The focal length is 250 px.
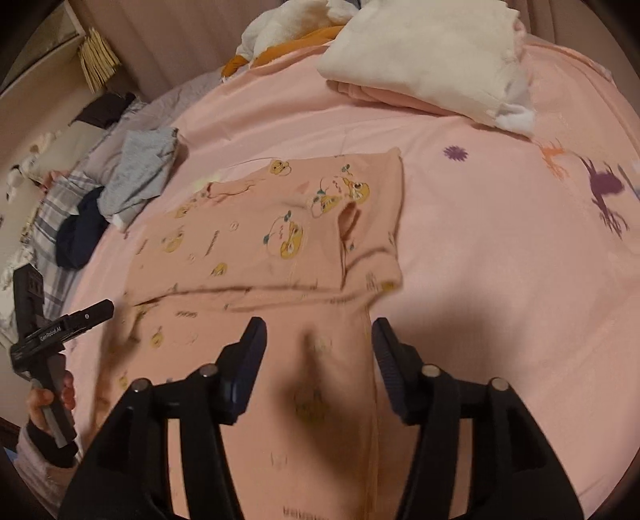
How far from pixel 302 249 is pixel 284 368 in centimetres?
9.7

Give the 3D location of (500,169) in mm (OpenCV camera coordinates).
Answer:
(169, -87, 174)

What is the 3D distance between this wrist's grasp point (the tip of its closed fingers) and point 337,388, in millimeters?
43

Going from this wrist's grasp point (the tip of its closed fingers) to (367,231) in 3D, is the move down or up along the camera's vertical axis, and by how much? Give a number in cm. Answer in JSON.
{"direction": "up", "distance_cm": 5.9}

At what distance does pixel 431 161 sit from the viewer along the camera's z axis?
20.8 cm

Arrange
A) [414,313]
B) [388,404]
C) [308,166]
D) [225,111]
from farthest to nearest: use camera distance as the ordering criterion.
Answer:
[225,111], [308,166], [414,313], [388,404]

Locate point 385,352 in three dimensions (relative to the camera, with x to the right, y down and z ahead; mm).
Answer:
(26, 38, 93)

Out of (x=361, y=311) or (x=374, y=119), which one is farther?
(x=374, y=119)

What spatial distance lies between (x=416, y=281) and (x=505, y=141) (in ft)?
0.670

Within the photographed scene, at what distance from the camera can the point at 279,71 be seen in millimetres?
356

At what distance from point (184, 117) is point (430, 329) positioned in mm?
625

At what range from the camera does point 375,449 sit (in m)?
0.107

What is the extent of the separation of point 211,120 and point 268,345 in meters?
0.467

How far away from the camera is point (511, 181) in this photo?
0.533 feet

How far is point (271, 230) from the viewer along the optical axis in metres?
0.231

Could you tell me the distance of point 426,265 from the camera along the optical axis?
0.522 ft

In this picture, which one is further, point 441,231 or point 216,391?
point 441,231

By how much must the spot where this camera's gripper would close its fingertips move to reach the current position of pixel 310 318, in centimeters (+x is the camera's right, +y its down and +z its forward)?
(-0.9, 0.4, 3.9)

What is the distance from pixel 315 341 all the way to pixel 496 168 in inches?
8.70

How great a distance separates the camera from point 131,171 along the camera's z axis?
1.490 ft

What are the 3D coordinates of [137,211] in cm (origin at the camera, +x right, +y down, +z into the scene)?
(-41.3, -11.1, 42.6)

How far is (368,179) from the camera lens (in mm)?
222

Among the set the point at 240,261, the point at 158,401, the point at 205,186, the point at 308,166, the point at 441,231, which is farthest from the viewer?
the point at 205,186

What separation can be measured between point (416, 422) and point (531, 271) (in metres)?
0.136

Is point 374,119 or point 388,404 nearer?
point 388,404

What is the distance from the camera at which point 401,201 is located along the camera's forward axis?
19.2 cm

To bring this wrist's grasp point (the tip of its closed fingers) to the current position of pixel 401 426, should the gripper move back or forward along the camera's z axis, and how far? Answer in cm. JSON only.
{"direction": "back", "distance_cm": 1.9}
